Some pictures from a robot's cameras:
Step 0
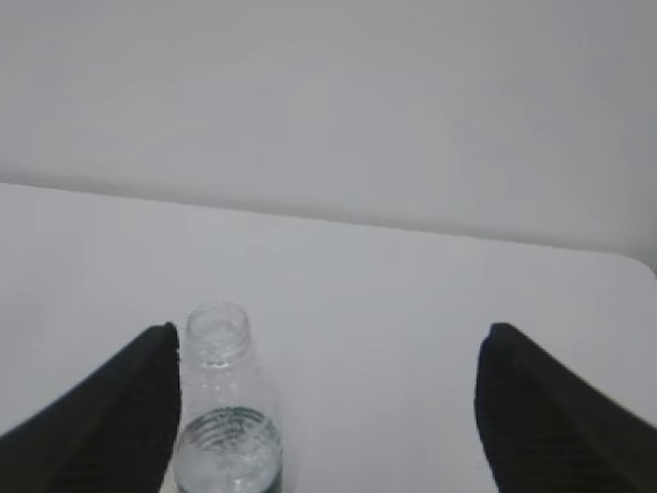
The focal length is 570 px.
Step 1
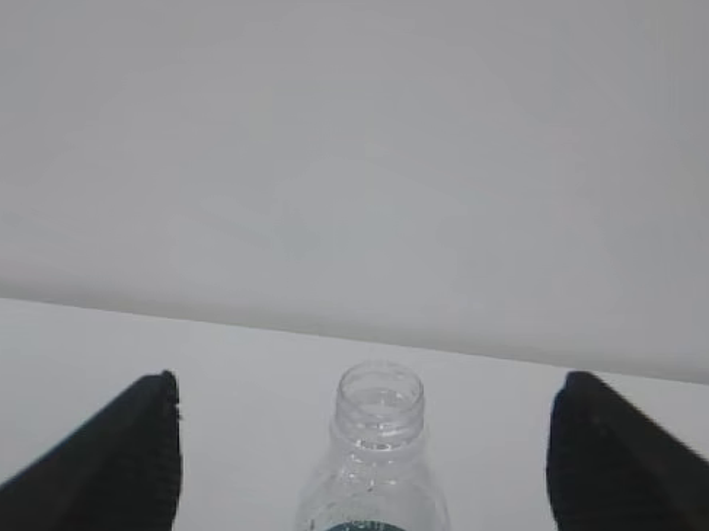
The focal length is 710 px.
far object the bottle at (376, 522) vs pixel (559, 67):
pixel (559, 67)
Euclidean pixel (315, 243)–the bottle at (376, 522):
0.287 m
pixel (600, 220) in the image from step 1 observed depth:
0.469 m
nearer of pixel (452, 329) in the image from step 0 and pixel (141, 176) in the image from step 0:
pixel (452, 329) in the image from step 0
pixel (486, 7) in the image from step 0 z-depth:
0.485 m
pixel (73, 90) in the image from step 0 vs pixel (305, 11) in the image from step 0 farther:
pixel (73, 90) in the image from step 0
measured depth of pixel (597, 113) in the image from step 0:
0.526 m
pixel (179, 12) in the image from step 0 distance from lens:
0.526 m
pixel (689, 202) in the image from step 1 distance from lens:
0.453 m
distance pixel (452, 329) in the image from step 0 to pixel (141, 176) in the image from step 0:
0.385 m
